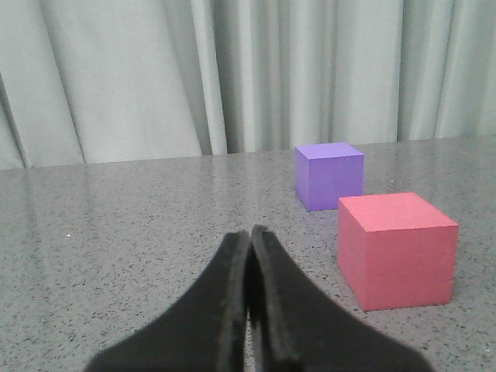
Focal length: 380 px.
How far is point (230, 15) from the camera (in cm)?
61.9
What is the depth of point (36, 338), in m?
0.246
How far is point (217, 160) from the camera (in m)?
0.629
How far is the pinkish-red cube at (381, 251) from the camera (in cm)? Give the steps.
Actual size ≈ 8.1 cm
Opposite edges: (338, 251), (455, 251)
Size in pixels = 455 − 338 = 117 px
Distance = focal length × actual size ÷ size in pixels = 380 × 8.1 ÷ 117 = 26.3 cm
